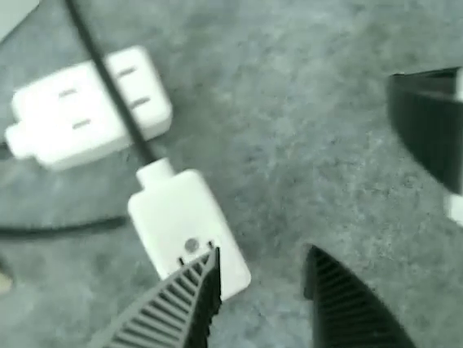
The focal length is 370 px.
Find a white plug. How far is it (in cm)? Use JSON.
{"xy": [176, 214], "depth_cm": 13.4}
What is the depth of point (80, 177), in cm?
15.1
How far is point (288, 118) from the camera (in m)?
0.18
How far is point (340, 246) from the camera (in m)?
0.17
